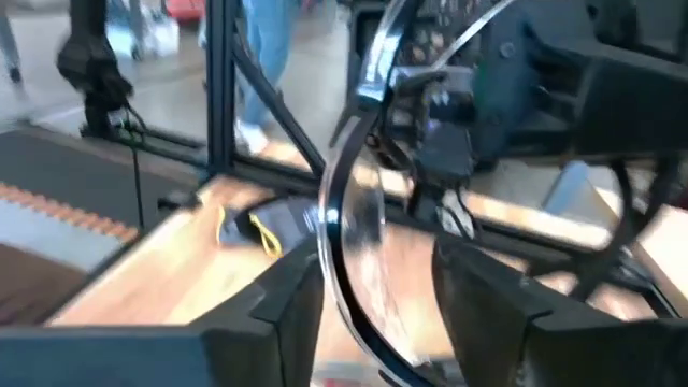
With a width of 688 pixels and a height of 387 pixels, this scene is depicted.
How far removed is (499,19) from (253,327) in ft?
0.423

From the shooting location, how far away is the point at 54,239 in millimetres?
1360

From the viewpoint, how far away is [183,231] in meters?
0.492

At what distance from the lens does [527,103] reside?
0.131m

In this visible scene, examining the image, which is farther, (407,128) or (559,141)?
(407,128)

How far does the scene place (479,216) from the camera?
632 mm

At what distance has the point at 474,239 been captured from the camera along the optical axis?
577 mm

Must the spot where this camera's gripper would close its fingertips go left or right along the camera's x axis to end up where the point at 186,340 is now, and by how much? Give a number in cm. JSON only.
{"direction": "left", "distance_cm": 2.6}

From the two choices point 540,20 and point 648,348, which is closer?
point 648,348

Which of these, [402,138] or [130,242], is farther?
[130,242]

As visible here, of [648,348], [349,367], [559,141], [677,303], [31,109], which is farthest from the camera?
[31,109]

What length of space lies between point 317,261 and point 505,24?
0.351 ft

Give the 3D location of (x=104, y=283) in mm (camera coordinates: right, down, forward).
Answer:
(-272, 107, 395)

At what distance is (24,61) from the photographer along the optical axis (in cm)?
277.3

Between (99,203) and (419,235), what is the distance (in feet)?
5.232

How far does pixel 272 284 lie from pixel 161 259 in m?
0.433

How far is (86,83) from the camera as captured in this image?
1.899 ft

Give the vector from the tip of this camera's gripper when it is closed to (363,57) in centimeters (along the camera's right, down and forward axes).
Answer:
(-0.1, -7.6, 4.1)

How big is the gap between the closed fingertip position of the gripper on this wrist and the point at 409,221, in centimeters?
49.1

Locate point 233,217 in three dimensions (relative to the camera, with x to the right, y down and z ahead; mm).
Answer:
(-155, 39, 497)

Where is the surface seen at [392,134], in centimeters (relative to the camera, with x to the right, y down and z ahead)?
(2.2, -2.4, 15.4)

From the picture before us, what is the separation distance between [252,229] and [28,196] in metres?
1.649

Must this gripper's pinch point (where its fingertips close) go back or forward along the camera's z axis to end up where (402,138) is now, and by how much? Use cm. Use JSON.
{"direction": "forward", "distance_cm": 4.5}

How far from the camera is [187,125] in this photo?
2489 mm

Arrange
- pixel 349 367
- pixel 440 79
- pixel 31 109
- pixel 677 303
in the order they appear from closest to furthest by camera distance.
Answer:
1. pixel 440 79
2. pixel 349 367
3. pixel 677 303
4. pixel 31 109

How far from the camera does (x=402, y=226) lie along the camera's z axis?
0.592 meters

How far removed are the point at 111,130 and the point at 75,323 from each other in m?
0.414
